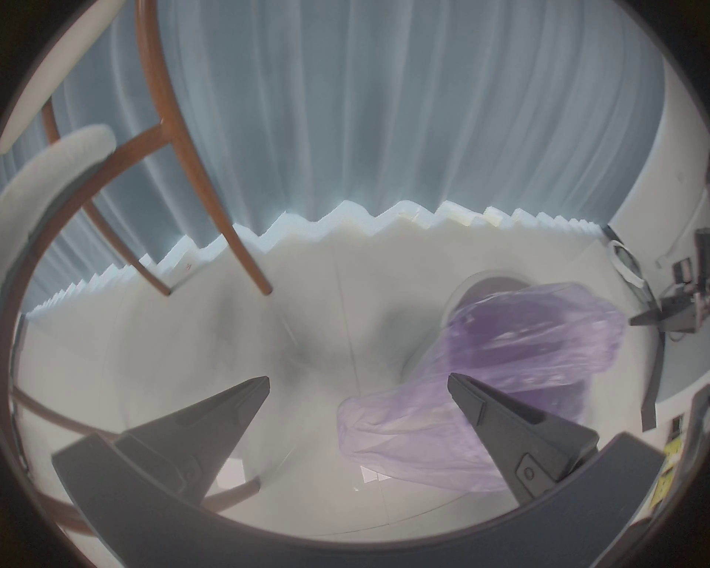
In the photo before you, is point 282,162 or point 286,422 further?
point 282,162

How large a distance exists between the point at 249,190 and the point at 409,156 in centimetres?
45.4

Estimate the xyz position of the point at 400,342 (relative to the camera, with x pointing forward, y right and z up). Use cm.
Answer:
(40.1, 10.0, -12.7)

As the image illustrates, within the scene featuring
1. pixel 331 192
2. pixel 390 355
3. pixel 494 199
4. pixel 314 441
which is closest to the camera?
pixel 314 441

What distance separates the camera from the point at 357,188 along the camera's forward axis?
516 mm

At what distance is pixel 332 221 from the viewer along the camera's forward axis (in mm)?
602

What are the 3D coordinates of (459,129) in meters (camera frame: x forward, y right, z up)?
(0.371, 0.269, 0.397)

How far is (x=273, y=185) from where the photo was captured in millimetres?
471

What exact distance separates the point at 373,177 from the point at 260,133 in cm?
30.2

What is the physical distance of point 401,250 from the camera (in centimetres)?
54.8

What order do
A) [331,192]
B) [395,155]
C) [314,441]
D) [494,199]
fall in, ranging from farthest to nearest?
[494,199] → [331,192] → [395,155] → [314,441]

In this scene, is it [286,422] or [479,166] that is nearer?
[286,422]

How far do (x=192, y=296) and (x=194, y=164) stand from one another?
1.323 ft

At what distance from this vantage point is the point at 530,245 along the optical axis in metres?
0.595

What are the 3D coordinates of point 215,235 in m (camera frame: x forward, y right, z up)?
(0.514, -0.437, 0.155)

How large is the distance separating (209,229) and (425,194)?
683 mm

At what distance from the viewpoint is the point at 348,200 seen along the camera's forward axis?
572mm

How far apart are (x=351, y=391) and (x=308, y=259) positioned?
34.9 cm

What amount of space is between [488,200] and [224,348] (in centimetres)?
91.2

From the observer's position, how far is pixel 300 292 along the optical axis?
18.02 inches

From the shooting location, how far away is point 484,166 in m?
0.488

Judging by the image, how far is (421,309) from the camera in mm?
447

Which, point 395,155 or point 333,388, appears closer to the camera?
point 333,388
